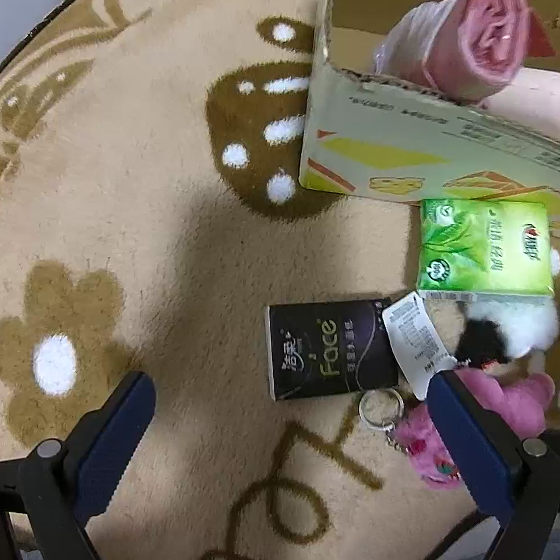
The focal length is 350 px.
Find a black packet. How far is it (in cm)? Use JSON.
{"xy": [323, 347], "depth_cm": 16.2}
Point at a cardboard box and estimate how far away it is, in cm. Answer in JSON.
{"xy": [380, 137], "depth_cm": 12.7}
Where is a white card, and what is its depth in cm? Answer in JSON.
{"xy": [421, 355], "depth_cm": 17.2}
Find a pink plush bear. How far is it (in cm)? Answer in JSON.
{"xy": [522, 403], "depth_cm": 15.7}
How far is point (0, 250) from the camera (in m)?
0.17
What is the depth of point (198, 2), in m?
0.21
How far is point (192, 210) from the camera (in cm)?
18.9
